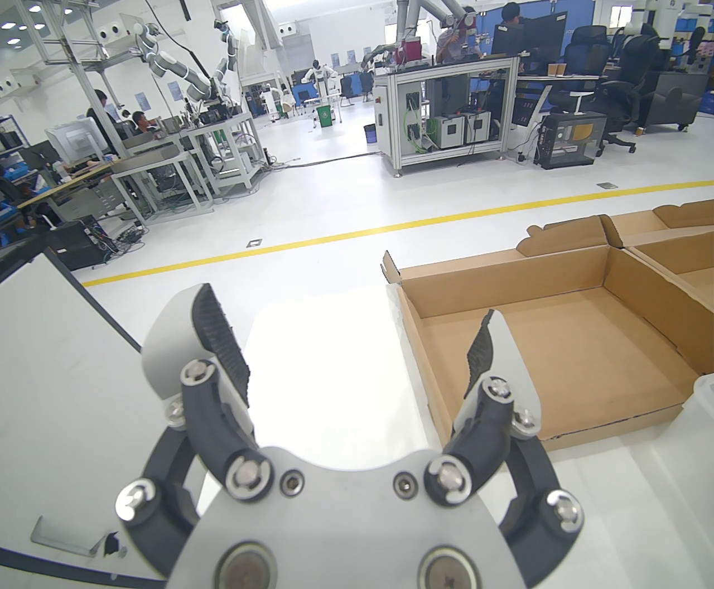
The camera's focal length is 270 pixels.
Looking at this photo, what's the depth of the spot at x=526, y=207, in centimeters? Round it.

approximately 198 cm

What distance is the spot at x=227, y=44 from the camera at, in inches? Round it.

approximately 131 in

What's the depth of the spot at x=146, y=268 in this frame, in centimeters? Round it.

approximately 235 cm

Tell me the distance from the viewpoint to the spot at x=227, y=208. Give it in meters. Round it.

approximately 3.13 m

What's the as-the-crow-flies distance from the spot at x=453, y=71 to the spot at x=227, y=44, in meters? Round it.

approximately 3.04 m

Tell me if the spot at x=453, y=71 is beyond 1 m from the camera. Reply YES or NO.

YES

